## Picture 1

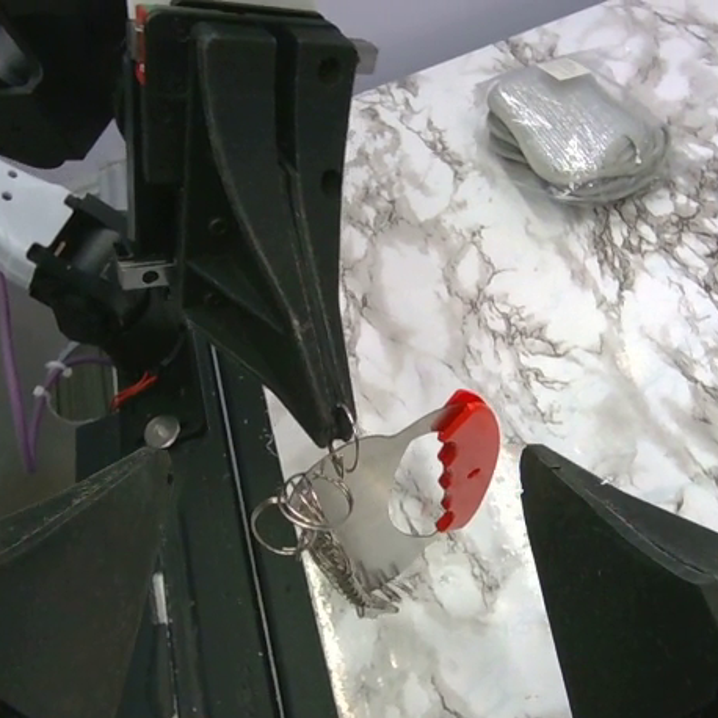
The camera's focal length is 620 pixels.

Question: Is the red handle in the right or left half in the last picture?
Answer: right

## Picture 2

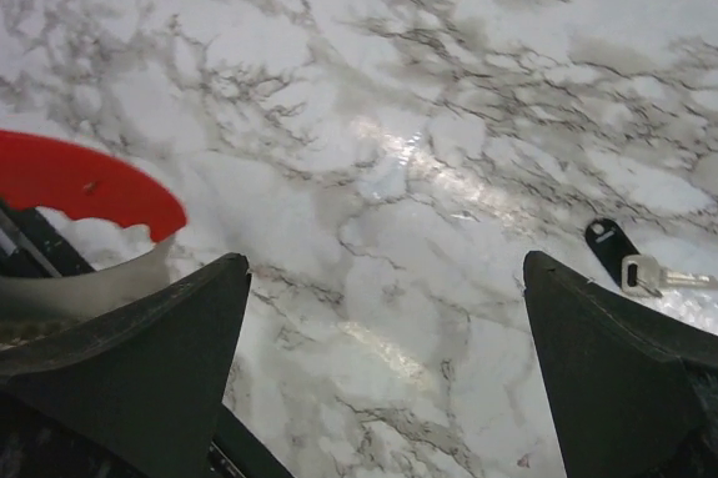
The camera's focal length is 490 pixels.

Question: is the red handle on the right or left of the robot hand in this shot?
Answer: left

